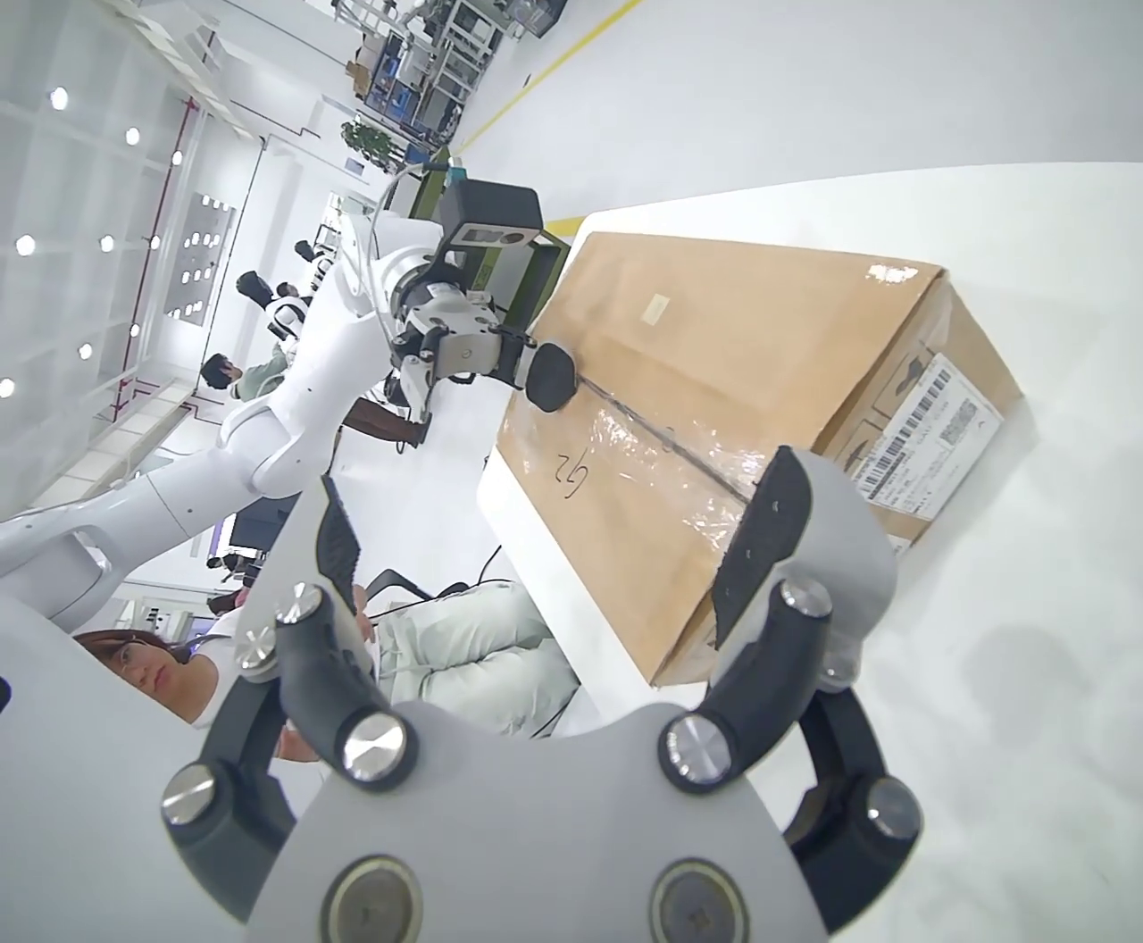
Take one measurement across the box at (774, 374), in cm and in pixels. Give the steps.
True size: about 28.7 cm
Opposite edges: (544, 523), (941, 268)
Apparent size = sqrt((941 - 544)^2 + (523 - 268)^2) = 472 px
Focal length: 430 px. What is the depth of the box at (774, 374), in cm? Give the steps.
Distance from the camera = focal length * true size / apparent size = 430 * 28.7 / 472 = 26.1 cm
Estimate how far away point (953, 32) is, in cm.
80.1
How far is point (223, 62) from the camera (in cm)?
447.1
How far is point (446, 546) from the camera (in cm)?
247.0
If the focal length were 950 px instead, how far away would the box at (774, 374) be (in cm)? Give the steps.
Distance from the camera = focal length * true size / apparent size = 950 * 28.7 / 472 = 57.8 cm
